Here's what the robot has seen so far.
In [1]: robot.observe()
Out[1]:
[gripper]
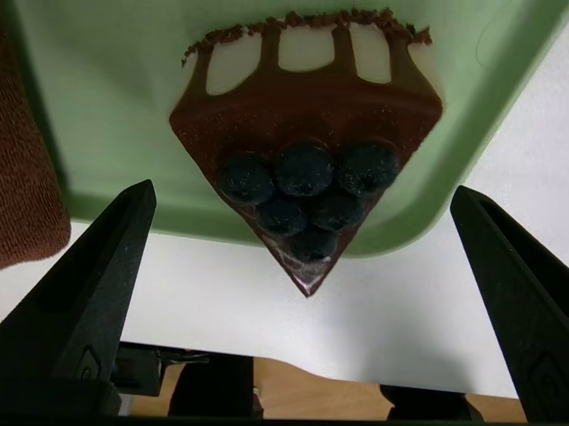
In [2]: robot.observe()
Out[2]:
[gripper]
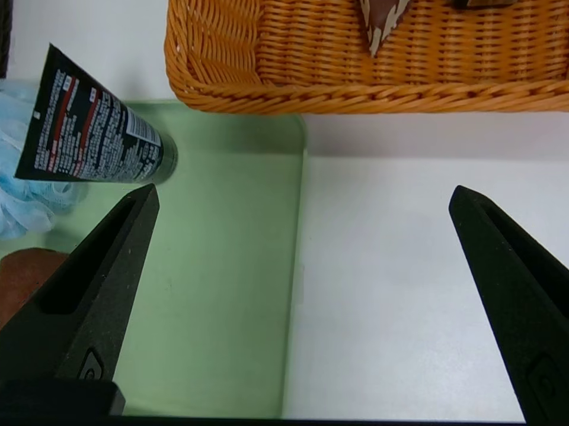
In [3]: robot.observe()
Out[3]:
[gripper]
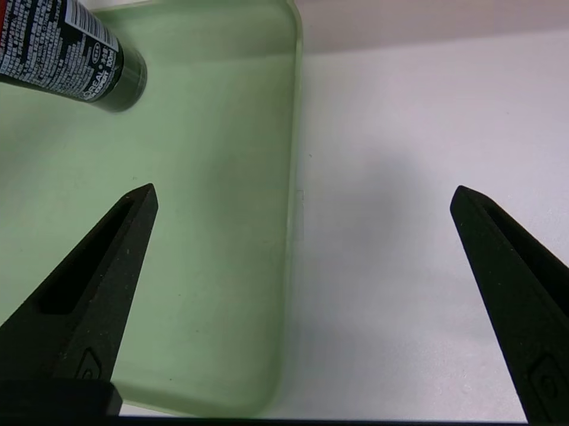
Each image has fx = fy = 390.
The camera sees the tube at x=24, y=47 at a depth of 0.19 m.
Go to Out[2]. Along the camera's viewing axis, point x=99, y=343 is 0.08 m out.
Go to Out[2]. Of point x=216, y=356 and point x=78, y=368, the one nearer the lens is point x=78, y=368.
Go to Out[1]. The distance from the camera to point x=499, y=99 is 0.14 m.
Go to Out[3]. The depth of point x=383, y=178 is 0.23 m.
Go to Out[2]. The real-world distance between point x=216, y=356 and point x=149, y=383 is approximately 0.06 m.
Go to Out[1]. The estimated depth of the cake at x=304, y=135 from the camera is 0.10 m.
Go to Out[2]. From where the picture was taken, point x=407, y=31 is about 0.30 m away.
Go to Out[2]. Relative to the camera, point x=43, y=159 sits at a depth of 0.22 m.
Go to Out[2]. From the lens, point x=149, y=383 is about 0.31 m away.
